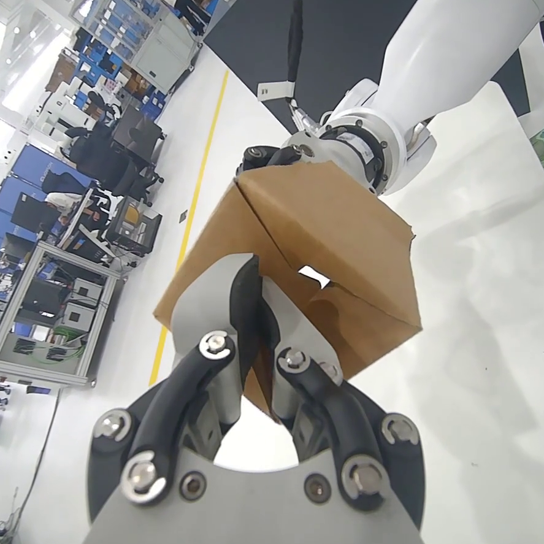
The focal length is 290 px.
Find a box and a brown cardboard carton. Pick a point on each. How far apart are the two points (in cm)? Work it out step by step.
Box: pixel (86, 292), depth ≈ 294.3 cm
Brown cardboard carton: pixel (296, 216), depth ≈ 12.0 cm
Difference across the image ≈ 173.9 cm
Depth difference = 294.3 - 12.0 = 282.3 cm
Distance = √(difference across the image² + depth difference²) = √(173.9² + 282.3²) = 331.6 cm
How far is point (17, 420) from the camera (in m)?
4.36
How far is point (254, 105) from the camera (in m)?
2.61
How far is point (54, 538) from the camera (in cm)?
224.0
